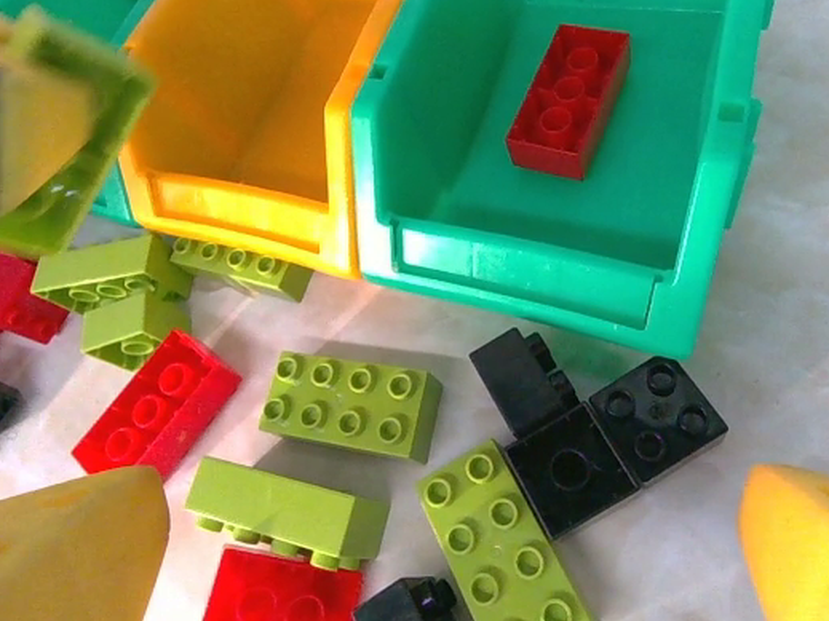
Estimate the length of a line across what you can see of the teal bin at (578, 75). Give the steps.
Real size ≈ 12.3 cm
Edge pixels: (391, 28), (757, 121)
Size in pixels = √((757 − 391)² + (121 − 28)²) = 378 px
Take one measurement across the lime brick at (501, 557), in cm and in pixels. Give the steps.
Real size ≈ 3.1 cm
Edge pixels: (457, 581), (544, 534)
Size in pixels = √((544 − 457)² + (581 − 534)²) = 99 px
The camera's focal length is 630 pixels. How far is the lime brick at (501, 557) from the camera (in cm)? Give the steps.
Distance = focal length × real size / size in pixels = 630 × 3.1 / 99 = 19.7 cm
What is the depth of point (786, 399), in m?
0.209
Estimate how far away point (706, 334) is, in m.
0.225
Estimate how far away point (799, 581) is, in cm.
8.0
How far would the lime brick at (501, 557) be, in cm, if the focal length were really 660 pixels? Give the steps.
Distance = focal length × real size / size in pixels = 660 × 3.1 / 99 = 20.7 cm
